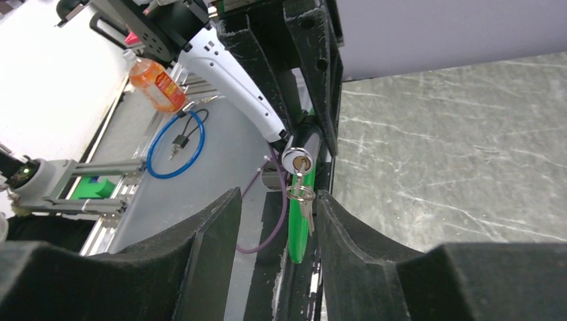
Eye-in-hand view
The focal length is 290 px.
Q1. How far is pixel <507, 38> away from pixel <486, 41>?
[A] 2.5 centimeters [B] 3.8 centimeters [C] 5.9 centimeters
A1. [B] 3.8 centimeters

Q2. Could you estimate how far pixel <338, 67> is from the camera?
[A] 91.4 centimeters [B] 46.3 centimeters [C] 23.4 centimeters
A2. [C] 23.4 centimeters

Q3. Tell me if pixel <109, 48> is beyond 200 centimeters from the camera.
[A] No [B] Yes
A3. [B] Yes

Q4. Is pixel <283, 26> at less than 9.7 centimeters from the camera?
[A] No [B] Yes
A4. [A] No

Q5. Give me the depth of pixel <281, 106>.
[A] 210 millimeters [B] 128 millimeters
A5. [A] 210 millimeters

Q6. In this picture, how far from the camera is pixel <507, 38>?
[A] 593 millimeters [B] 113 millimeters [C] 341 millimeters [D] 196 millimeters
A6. [A] 593 millimeters

